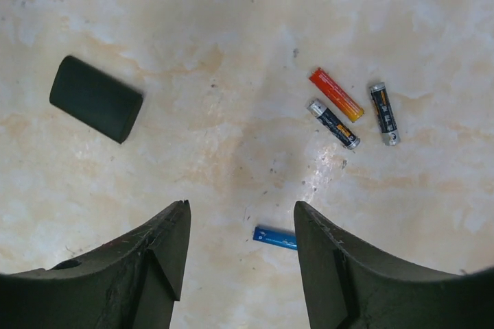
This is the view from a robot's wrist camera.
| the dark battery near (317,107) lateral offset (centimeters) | right: 5.0 |
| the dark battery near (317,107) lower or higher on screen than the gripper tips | higher |
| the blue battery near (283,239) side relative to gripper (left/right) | right |
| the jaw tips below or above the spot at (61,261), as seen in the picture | above |
